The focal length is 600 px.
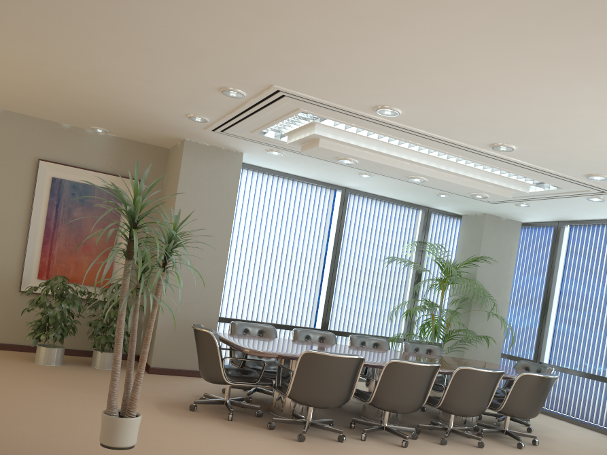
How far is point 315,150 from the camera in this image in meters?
6.50

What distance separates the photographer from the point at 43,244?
793 cm

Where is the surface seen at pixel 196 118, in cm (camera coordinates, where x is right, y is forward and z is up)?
(-115, 662, 116)

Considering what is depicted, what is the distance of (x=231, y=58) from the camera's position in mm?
4728

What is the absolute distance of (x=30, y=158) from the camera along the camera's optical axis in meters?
7.95

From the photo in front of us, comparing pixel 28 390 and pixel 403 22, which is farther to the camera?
pixel 28 390

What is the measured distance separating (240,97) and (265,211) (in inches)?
142

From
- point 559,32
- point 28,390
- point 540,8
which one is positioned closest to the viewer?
point 540,8

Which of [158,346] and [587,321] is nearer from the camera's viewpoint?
[158,346]

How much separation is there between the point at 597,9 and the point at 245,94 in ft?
10.3

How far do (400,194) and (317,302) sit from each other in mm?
2123

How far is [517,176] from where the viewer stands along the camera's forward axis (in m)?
7.17

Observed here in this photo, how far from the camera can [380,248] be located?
993 cm

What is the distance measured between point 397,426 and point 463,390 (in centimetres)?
77

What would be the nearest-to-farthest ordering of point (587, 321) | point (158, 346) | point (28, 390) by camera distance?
point (28, 390), point (158, 346), point (587, 321)

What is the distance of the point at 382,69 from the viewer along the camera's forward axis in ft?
14.6

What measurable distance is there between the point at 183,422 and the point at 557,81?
13.6 ft

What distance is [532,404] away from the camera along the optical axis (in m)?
6.39

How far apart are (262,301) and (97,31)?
5.16m

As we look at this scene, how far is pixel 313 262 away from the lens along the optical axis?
9397 millimetres

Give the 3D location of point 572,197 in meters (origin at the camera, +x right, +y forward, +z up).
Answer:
(3.40, 7.61, 0.37)

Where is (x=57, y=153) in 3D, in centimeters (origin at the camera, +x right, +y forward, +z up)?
(-322, 809, 96)

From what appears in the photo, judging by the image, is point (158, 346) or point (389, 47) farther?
point (158, 346)
